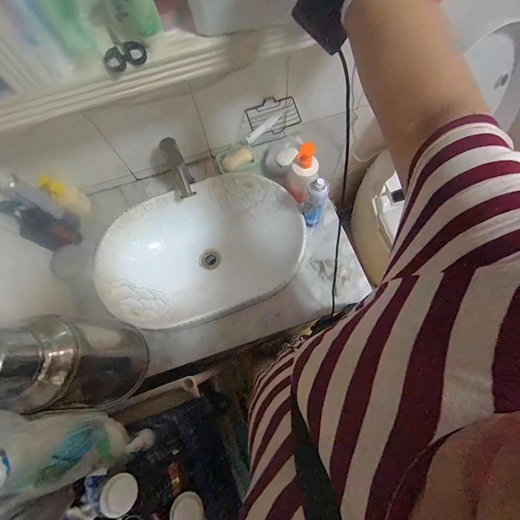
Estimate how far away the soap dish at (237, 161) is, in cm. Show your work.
Opposite edges: (215, 160), (255, 158)
Actual size ≈ 12.6 cm
Size in pixels = √((255 − 215)² + (160 − 158)²) = 40 px
Focal length ≈ 280 px
Depth = focal length × actual size / size in pixels = 280 × 12.6 / 40 = 88.2 cm
